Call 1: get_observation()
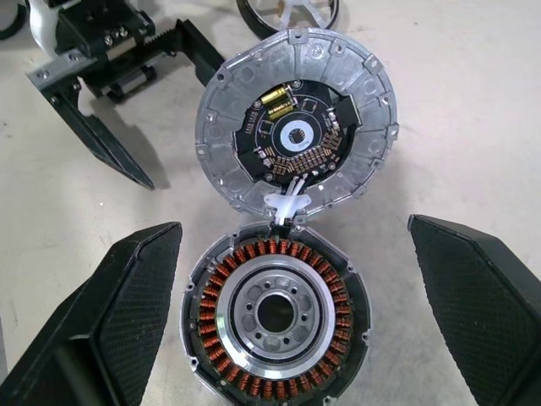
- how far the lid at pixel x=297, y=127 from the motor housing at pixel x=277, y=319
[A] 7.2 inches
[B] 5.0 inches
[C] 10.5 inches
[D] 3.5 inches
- D
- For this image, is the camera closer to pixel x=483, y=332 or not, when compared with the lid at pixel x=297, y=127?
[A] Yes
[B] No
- A
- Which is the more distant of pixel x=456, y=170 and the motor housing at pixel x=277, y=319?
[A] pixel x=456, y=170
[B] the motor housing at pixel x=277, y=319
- A
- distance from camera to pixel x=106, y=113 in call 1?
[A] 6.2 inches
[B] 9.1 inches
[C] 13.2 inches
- B
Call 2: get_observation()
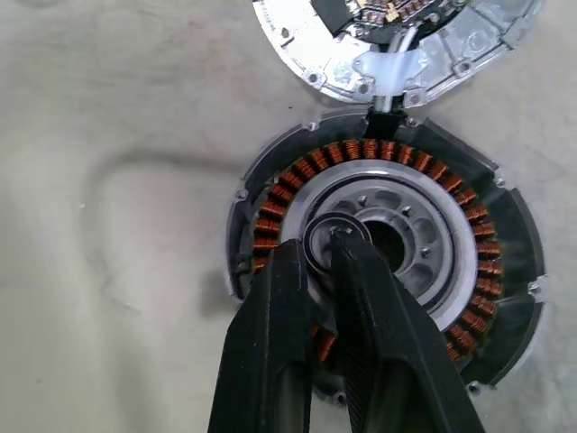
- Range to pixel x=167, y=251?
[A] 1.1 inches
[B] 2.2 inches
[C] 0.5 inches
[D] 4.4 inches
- D
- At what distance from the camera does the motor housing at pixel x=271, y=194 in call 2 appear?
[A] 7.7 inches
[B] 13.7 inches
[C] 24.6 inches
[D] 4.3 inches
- D
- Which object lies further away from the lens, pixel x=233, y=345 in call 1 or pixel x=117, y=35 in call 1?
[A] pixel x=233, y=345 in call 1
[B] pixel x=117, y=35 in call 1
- B
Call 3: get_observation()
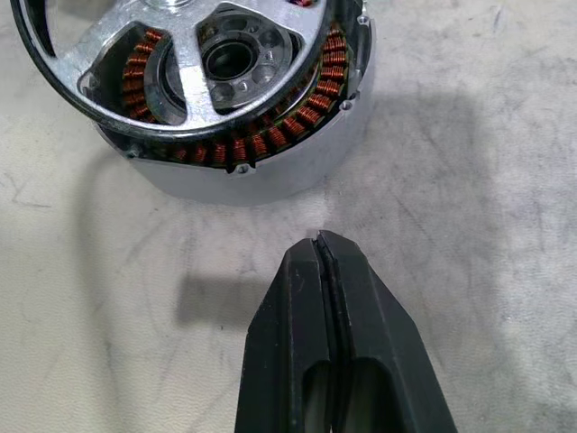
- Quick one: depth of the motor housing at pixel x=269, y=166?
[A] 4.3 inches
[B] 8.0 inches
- A
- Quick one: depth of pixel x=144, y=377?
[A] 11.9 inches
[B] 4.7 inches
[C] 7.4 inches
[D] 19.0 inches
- B
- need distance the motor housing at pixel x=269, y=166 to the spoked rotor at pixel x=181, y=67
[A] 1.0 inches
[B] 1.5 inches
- B
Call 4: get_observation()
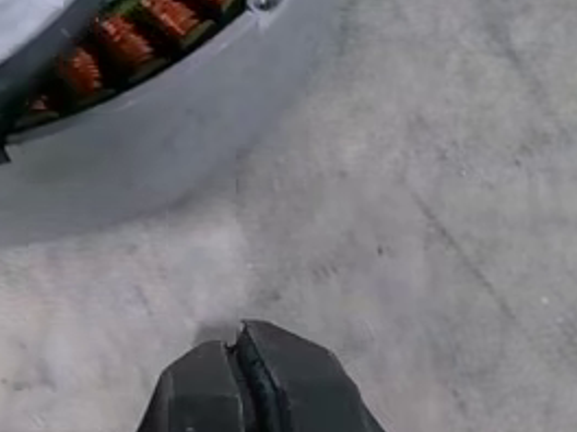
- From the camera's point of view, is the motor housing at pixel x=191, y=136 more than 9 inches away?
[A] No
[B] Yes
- A
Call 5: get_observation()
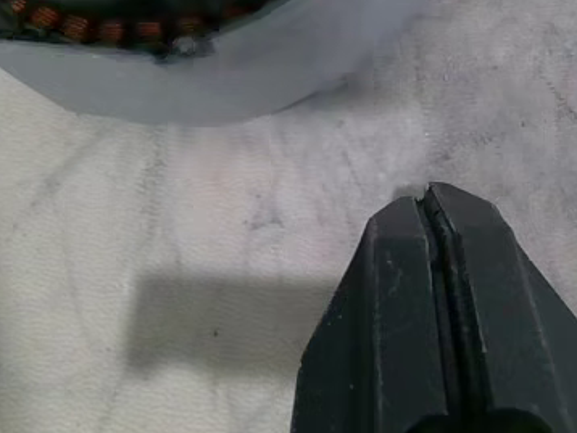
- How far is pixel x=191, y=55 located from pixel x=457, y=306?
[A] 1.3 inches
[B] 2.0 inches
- B
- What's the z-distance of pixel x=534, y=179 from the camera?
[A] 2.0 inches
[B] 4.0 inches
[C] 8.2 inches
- B
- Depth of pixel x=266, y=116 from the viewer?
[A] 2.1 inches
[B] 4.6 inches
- B
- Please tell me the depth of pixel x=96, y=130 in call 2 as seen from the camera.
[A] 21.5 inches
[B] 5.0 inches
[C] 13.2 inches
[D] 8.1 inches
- B
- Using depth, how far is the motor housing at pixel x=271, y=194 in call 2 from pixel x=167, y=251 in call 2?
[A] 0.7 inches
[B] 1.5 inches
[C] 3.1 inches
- B
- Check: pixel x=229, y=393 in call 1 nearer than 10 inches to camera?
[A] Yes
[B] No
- A
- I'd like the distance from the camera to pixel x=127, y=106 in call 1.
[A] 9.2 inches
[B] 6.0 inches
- A
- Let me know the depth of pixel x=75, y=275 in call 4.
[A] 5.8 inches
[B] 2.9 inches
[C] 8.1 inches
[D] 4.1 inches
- D
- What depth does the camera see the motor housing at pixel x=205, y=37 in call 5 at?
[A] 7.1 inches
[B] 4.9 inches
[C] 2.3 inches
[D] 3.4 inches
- D
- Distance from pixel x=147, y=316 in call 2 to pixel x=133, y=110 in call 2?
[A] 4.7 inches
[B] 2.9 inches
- B
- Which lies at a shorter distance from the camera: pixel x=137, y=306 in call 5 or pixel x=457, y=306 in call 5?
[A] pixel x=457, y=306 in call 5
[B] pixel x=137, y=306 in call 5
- A
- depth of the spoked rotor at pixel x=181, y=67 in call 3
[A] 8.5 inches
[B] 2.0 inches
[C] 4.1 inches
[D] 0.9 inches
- C
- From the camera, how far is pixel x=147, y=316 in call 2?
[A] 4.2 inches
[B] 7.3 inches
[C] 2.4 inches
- A
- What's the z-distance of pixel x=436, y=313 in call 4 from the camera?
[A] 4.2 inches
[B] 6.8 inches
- A
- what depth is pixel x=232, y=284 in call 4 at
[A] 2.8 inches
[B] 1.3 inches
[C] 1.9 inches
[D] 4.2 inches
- D
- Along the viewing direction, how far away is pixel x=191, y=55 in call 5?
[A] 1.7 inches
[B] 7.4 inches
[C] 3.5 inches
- C
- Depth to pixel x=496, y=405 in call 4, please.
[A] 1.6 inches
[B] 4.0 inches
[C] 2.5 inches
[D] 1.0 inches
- B
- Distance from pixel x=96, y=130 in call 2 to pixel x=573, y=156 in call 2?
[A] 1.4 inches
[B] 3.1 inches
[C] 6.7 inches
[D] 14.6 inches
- C
